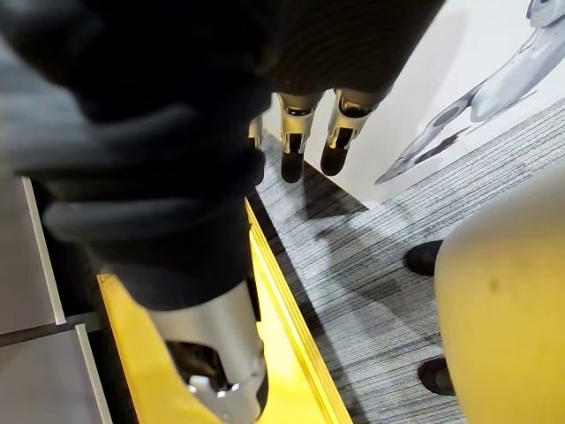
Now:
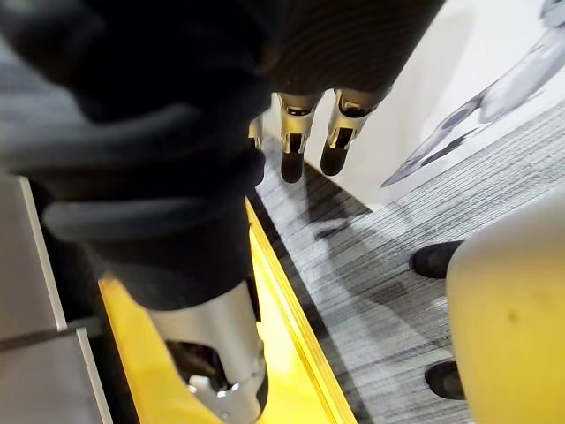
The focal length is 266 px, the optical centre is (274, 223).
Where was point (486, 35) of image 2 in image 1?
[470, 35]
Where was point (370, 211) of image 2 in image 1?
[366, 209]
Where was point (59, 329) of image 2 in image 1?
[58, 323]
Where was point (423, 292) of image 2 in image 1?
[416, 289]
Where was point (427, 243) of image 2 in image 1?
[421, 241]
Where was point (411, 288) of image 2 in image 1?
[405, 285]
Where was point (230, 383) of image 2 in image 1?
on the gripper
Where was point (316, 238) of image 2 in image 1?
[313, 236]
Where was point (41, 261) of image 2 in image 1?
[41, 255]
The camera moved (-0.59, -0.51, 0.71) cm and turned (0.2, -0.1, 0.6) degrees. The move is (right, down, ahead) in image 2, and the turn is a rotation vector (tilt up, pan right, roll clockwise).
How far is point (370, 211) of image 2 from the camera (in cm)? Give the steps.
Same point in image 1: (366, 209)
Lens distortion: small
With the camera's turn undone = (366, 209) rotated by (-0.2, 0.1, -0.6) degrees = (366, 209)
Disparity in x = 366 - 370 = -4 px, too small to triangulate
Depth by eye: about 56.1 cm
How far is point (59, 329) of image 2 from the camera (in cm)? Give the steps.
Same point in image 1: (58, 323)
Lens distortion: small
With the camera's turn undone = (58, 323) rotated by (-0.2, 0.1, -0.6) degrees = (60, 326)
Disparity in y = 326 - 329 = -3 px, too small to triangulate
Depth by eye: about 80.3 cm
